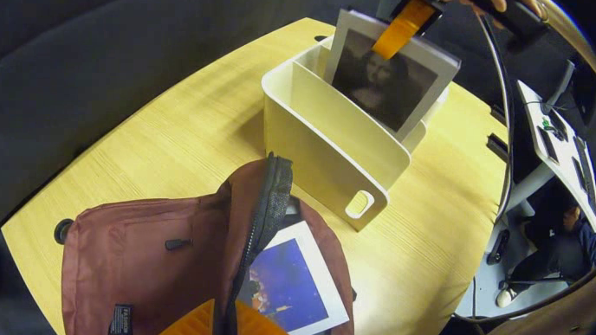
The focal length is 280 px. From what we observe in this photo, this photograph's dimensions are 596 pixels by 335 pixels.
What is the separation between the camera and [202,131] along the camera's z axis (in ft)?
1.750

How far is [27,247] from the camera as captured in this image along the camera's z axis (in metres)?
0.320

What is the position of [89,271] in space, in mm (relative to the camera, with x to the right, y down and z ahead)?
(-260, 152, 258)

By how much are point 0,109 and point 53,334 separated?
494 mm

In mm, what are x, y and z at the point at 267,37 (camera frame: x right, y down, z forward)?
(-65, -455, 773)

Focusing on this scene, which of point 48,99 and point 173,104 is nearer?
point 48,99

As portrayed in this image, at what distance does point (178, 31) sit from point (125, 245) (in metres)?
0.451

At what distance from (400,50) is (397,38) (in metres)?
0.026

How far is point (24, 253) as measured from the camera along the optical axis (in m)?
0.312

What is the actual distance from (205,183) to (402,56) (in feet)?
1.296

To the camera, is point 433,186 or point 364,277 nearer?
point 364,277

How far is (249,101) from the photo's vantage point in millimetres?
598

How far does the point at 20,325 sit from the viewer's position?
0.772 ft

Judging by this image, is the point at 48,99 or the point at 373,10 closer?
the point at 48,99

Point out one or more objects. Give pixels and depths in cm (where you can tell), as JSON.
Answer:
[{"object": "bookshelf", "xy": [329, 138]}, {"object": "counter", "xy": [182, 130], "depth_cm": 52.7}, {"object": "schoolbag", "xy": [147, 268], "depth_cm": 28.9}]

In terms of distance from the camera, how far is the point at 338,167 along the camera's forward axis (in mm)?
380

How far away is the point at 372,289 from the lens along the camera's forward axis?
1.332 ft

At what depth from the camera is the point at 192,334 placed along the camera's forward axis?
0.090m
